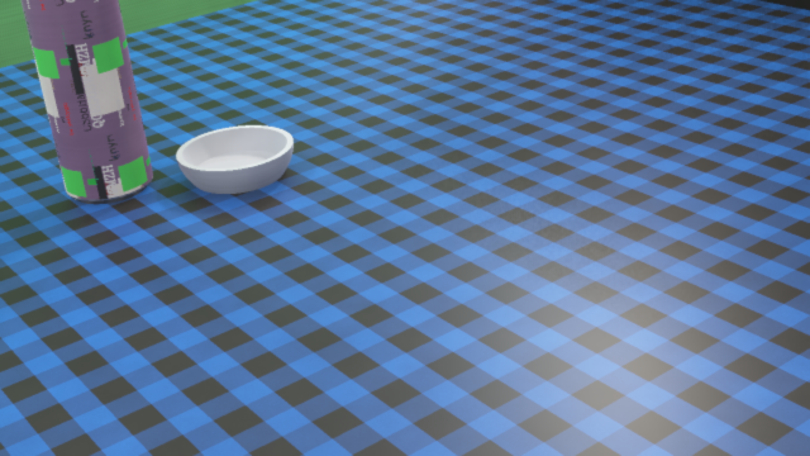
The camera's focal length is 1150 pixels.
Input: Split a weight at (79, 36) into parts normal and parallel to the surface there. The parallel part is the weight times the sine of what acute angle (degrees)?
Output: 90°
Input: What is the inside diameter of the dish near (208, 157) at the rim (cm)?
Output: 6.5 centimetres
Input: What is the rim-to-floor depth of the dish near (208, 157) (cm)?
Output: 1.4 centimetres
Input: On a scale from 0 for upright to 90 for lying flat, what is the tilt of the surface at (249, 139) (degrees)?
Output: 20°
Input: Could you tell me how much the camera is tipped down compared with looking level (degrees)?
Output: 26°
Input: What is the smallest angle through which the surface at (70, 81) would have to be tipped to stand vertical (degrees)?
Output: 0°
